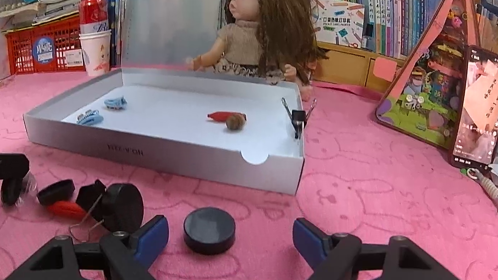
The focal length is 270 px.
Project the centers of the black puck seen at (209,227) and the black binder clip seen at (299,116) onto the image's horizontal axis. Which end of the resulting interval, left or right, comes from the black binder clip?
Right
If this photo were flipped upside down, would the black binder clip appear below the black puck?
Yes
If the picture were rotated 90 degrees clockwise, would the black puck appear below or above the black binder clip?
Above
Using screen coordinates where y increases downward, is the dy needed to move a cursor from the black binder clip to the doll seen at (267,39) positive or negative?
Negative
